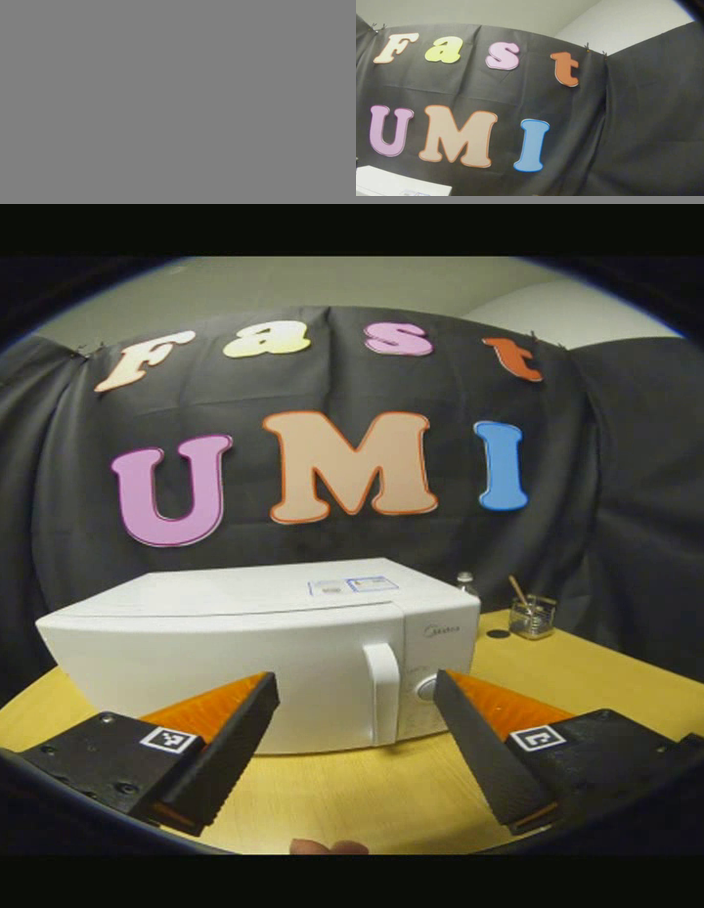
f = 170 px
Is pixel <442, 64> nearer to the camera than pixel <396, 195>, or the other way round?
Answer:
pixel <396, 195>
Compare pixel <605, 76> with pixel <528, 10>: which one is closer to the camera?
Answer:
pixel <605, 76>
What's the straight distance from pixel <396, 195> over to pixel <605, 76>? Give it in centimeters.
Answer:
approximately 130.8 cm
Could you estimate how far pixel <496, 191> is from the camera? Give it in centimeters.
Answer:
approximately 66.3 cm
Under 150 cm from the camera, pixel <473, 184>? True or false?
Answer:
true
Depth of pixel <548, 114> from the viewer? Give it in centimeters.
Answer:
approximately 87.5 cm
